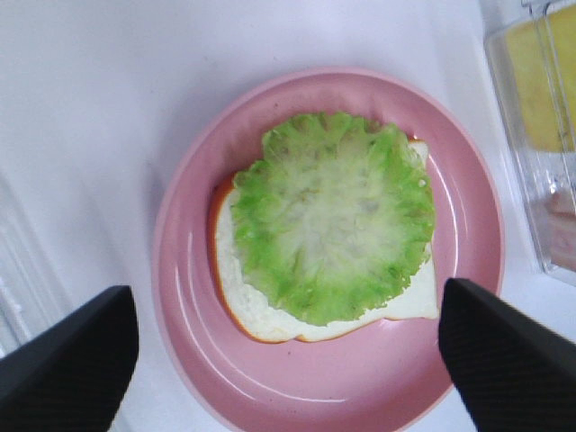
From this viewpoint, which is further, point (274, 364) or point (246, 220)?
point (274, 364)

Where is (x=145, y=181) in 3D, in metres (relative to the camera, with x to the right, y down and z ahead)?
(-0.074, -0.008, 0.235)

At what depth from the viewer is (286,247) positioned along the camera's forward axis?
230mm

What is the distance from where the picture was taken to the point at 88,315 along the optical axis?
0.321 ft

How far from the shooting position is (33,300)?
22.1 centimetres

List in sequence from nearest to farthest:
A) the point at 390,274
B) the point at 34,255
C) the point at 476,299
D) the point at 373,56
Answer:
the point at 476,299, the point at 34,255, the point at 390,274, the point at 373,56

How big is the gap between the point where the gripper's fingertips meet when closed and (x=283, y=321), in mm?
124

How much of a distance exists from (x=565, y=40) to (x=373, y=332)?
0.200 metres

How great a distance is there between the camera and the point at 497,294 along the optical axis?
0.275m

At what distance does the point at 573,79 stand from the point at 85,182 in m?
0.267

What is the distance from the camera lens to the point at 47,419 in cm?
7.7

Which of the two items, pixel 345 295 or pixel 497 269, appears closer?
pixel 345 295

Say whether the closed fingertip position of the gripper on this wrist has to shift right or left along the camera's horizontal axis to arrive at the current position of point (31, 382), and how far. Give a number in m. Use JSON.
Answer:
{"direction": "left", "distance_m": 0.042}

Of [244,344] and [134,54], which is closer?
[134,54]

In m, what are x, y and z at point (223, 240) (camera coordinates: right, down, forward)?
(-0.032, 0.022, 0.224)

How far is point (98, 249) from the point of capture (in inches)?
9.06

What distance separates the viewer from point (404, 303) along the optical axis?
265 mm

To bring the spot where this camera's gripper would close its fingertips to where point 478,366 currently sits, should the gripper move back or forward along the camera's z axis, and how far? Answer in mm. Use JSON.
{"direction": "back", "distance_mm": 20}

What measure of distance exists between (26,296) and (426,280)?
0.712ft

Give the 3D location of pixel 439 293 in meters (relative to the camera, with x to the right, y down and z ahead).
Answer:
(0.098, 0.062, 0.285)

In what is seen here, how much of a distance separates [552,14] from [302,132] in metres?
0.153

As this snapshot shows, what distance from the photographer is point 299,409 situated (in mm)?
263

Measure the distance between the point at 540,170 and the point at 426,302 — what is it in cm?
12.0

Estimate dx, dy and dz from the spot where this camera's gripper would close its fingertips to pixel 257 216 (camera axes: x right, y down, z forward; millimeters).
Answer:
(-14, -22, 105)

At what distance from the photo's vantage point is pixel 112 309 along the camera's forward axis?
0.104 metres

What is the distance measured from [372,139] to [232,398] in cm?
15.9

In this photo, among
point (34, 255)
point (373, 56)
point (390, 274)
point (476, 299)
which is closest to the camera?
point (476, 299)
